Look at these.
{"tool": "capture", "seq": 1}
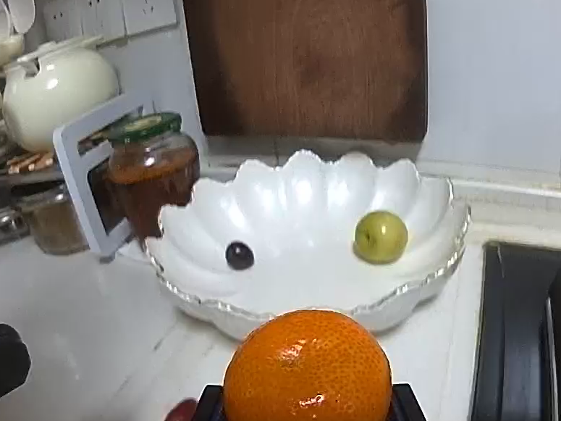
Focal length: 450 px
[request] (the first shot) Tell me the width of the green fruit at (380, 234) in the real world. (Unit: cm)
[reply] The green fruit at (380, 234): about 4.9 centimetres.
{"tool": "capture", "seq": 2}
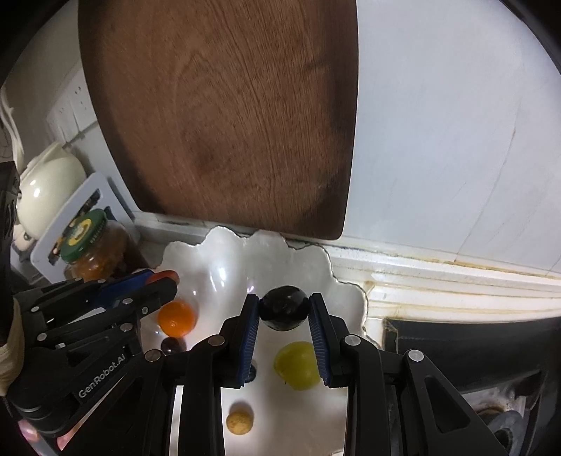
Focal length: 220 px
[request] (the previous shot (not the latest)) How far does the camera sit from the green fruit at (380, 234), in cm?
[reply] It's roughly 38.9 centimetres from the lens.
